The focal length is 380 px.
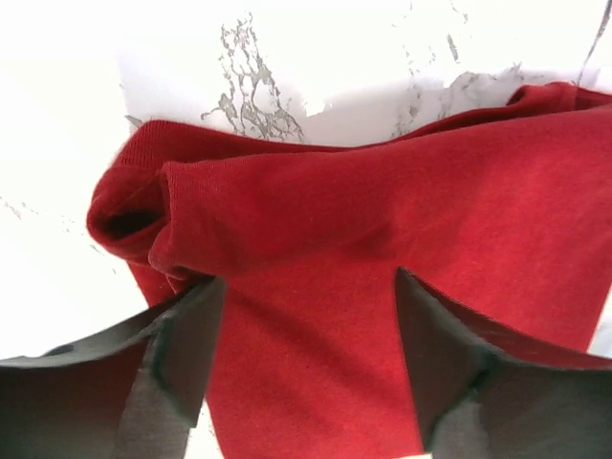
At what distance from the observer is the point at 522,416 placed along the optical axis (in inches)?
2.43

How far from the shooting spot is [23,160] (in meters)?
0.13

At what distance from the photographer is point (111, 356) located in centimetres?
6.9

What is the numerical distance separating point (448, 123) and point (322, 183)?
7.1 centimetres

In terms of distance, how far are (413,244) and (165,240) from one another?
3.63 inches

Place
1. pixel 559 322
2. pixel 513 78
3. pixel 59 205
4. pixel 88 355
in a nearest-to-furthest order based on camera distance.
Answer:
pixel 88 355 < pixel 59 205 < pixel 513 78 < pixel 559 322

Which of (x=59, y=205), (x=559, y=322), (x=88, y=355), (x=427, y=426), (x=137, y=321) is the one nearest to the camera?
(x=88, y=355)

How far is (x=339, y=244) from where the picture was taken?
13.5cm

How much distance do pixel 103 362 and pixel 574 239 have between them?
0.629 feet

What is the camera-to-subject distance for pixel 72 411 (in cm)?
5.9

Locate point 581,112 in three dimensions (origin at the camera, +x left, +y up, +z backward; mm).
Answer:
(-107, 47, -146)

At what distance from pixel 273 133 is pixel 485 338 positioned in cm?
10.3

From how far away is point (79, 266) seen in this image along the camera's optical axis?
0.15 metres

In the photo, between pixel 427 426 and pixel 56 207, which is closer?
pixel 427 426

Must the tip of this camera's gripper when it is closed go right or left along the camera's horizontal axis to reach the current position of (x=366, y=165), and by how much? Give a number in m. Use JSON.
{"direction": "right", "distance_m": 0.021}

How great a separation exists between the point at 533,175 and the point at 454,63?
0.178 feet

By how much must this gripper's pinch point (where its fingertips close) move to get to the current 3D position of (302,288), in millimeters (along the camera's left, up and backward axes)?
(2, -5, -4)

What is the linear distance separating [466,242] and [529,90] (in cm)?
6.8

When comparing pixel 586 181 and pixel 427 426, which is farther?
pixel 586 181

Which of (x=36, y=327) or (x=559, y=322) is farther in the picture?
(x=559, y=322)

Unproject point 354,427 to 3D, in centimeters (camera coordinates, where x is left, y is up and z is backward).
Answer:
(-2.2, -10.1, -19.1)

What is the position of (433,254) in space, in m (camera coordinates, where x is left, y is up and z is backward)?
(-0.052, -0.010, -0.158)

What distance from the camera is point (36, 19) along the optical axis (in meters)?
0.11

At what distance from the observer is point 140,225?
0.12 metres

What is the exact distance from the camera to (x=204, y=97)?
13.3 cm

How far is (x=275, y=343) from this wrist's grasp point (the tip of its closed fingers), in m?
0.03

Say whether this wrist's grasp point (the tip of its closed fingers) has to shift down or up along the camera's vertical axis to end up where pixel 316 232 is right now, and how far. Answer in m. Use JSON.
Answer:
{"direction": "up", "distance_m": 0.018}
